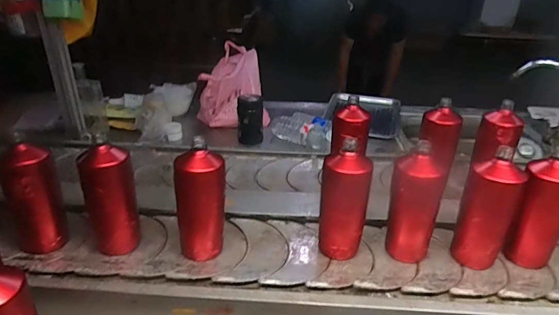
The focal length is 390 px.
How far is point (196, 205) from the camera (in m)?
0.622
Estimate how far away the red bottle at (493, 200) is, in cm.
64.9
